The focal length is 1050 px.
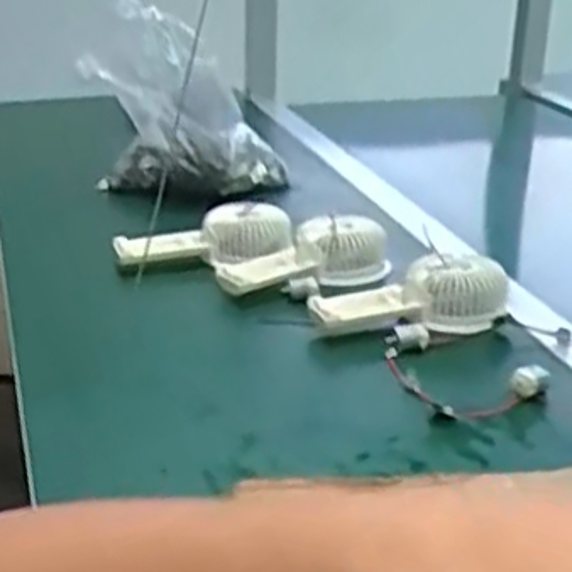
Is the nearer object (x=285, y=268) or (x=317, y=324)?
(x=317, y=324)

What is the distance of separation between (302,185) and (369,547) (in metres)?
0.953

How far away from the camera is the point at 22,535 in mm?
355

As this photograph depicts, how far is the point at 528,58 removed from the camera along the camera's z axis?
5.745ft

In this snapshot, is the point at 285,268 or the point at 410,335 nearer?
the point at 410,335

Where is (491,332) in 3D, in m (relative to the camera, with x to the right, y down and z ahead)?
(0.163, 0.038, 0.839)

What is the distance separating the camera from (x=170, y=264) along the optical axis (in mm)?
968

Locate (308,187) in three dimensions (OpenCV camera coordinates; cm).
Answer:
(2.6, -11.5, 124.2)

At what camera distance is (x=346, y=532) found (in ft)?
1.030

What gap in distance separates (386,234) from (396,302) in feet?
0.423

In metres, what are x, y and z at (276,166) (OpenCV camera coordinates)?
(-0.012, -0.137, 1.232)

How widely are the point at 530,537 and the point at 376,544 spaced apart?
0.149 feet

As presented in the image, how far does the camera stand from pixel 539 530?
291 millimetres

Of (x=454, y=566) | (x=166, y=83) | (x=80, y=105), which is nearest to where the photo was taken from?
(x=454, y=566)

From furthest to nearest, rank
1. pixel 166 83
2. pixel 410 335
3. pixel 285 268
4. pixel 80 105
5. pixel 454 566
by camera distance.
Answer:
pixel 80 105 → pixel 166 83 → pixel 285 268 → pixel 410 335 → pixel 454 566

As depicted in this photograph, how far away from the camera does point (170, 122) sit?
114.1cm

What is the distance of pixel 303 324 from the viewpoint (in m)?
0.859

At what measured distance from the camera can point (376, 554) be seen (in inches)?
12.05

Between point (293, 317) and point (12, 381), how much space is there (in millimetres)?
576

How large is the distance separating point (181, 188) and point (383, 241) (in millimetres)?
298

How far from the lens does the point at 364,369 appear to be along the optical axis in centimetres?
82.4

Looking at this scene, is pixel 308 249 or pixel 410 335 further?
pixel 308 249

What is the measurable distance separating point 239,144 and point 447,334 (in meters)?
0.437
